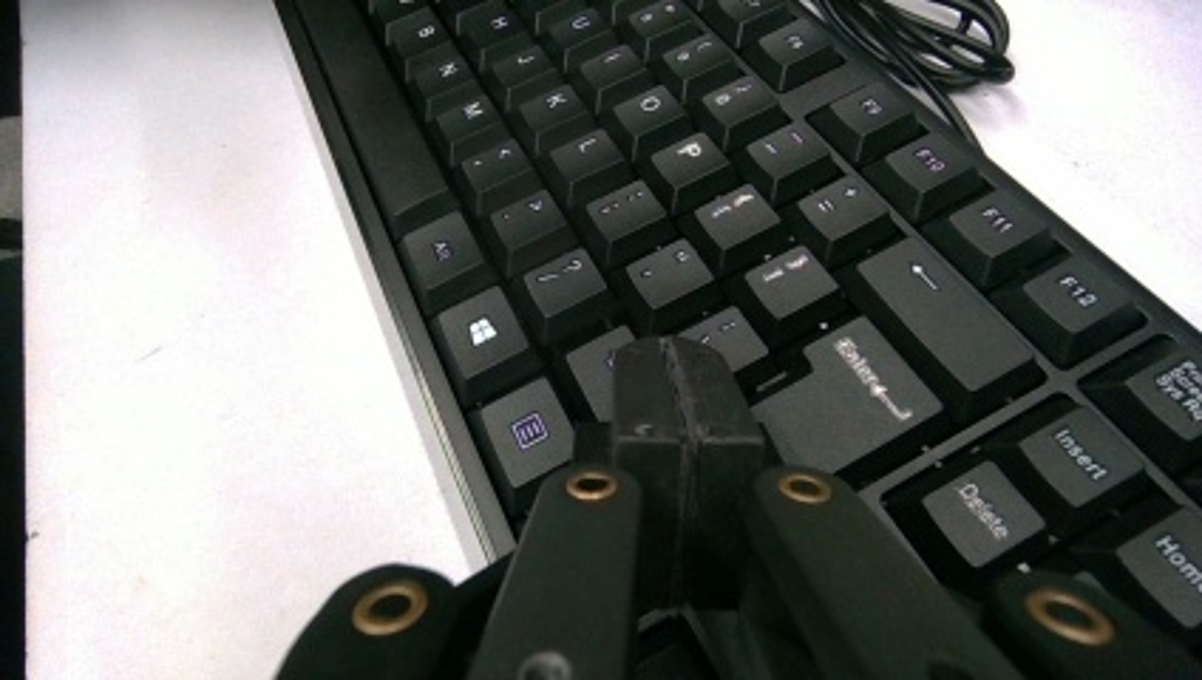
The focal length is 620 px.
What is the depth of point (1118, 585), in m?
0.091
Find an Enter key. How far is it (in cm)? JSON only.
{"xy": [851, 389], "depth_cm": 10.8}
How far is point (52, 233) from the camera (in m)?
0.178
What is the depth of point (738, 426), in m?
0.075
